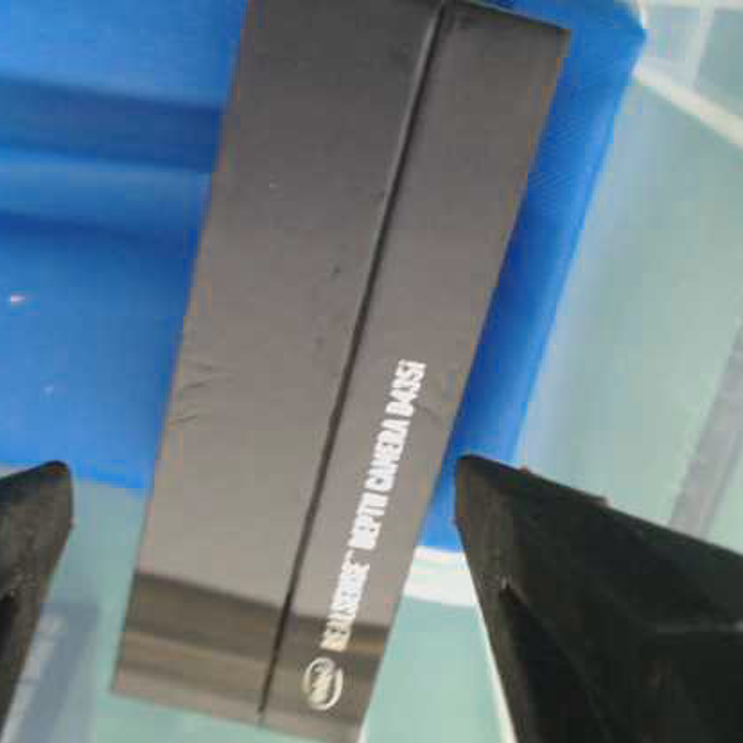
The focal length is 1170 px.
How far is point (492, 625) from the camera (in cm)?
14.7
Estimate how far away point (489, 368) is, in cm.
29.9
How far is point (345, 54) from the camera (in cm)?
18.9
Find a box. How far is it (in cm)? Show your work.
Location: (386, 117)
Edges: (185, 323), (461, 387)
Apparent size = √((461 − 185)² + (387 − 323)²) = 283 px
True size ≈ 5.0 cm
Distance = focal length × true size / apparent size = 1170 × 5.0 / 283 = 20.7 cm
